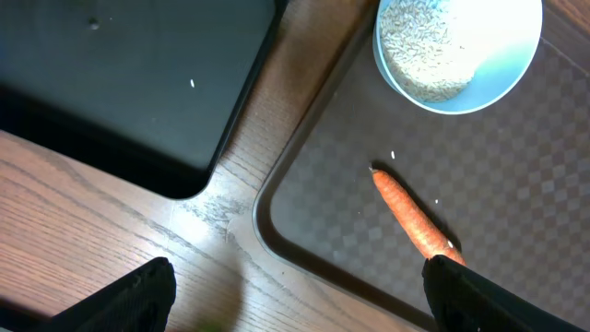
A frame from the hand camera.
Question: In the image, going from the carrot to the matte black tray at pixel (490, 164), is the direction up or down?
A: down
B: up
Answer: B

Question: If the robot picked up the carrot and carried it over to the rice, would it move up or down in the image?
A: down
B: up
Answer: B

Question: What lateral direction should the gripper take to retreat from the matte black tray at pixel (490, 164)?
A: right
B: left
Answer: B

Question: If the goal is to move the gripper toward the carrot, is the correct sideways direction left or right?
A: left
B: right
Answer: B

Question: Would moving the gripper to the right take it away from the rice?
A: No
B: Yes
Answer: A

